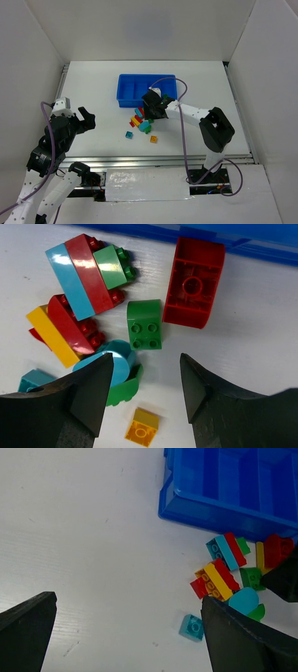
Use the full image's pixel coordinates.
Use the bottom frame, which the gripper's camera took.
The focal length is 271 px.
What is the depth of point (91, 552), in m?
0.42
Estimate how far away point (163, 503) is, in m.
0.46
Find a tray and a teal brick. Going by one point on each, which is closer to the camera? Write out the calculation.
Tray: at (247, 479), depth ≈ 53.1 cm
Teal brick: at (191, 627), depth ≈ 41.0 cm
Comparison: 41.0 < 53.1
Closer: teal brick
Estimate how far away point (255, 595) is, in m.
0.45
